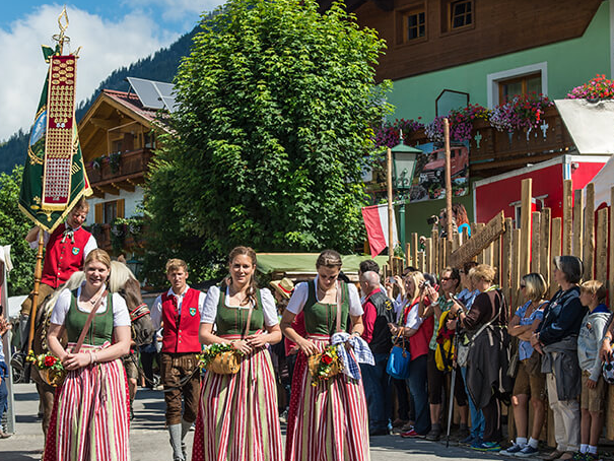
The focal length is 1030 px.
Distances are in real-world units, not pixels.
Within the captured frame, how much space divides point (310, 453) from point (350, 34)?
18061 mm

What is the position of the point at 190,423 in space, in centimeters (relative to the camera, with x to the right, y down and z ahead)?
(-120, 199, 1059)

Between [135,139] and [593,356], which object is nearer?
[593,356]

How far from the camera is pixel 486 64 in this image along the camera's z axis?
25118 mm

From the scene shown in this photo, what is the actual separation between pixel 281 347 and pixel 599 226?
17.2 feet

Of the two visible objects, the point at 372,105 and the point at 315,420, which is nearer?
the point at 315,420

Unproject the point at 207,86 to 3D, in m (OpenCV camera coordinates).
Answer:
(-2.25, -3.25, 23.19)

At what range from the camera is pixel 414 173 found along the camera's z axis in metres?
19.5

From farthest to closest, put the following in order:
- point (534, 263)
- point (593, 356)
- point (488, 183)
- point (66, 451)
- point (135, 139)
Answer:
point (135, 139) → point (488, 183) → point (534, 263) → point (593, 356) → point (66, 451)

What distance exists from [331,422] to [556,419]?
3.37 meters

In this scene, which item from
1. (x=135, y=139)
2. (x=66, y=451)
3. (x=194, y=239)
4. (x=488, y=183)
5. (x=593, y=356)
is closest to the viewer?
(x=66, y=451)

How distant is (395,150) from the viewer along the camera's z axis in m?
19.0

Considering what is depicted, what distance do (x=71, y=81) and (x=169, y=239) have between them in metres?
18.7

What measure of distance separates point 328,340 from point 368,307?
16.9 feet

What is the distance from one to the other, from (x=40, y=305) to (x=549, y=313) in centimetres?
493

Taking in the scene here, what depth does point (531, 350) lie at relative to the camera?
34.5ft

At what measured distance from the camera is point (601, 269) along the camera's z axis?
10.7m

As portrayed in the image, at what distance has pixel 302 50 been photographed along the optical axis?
23386 millimetres

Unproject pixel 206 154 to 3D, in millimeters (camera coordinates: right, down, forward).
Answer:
(-2319, -1745, 23648)

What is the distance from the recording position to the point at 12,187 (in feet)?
194

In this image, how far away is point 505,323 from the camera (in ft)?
37.9

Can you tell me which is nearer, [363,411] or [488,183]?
[363,411]

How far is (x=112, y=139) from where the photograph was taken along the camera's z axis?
151 ft
